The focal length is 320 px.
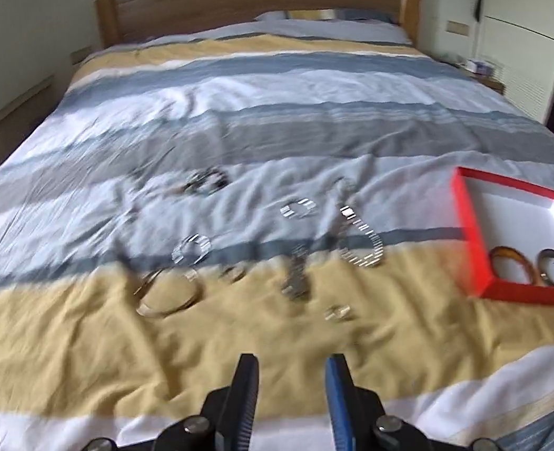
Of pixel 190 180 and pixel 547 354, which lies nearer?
pixel 547 354

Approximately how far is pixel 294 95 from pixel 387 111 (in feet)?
0.750

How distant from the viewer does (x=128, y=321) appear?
0.286m

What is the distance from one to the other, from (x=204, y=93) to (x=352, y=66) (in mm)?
519

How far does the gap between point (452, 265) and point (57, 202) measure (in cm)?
61.0

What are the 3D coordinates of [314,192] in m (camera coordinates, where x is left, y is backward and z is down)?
(-0.050, -0.439, -0.045)

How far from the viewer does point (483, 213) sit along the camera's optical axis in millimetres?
398

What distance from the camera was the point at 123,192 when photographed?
46.7 cm

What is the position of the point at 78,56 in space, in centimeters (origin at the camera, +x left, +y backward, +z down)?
(127.1, -159.7, -114.6)

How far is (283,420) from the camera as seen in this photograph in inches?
8.49

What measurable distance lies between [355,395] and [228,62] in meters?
1.268

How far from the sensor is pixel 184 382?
0.795 feet

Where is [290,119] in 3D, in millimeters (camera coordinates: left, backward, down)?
(-25, -636, -217)

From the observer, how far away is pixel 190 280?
1.097 feet

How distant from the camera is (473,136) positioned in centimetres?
56.4

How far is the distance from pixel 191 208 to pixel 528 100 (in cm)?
189.0

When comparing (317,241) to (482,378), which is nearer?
(482,378)

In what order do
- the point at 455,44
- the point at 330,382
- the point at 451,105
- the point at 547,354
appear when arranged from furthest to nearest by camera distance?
the point at 455,44 → the point at 451,105 → the point at 547,354 → the point at 330,382

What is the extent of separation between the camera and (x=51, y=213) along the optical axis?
1.473 feet

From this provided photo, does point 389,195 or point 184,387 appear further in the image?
point 389,195

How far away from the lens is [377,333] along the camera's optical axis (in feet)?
0.886

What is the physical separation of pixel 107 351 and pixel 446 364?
0.321 metres

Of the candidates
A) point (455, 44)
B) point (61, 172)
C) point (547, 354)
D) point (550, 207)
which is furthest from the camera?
point (455, 44)
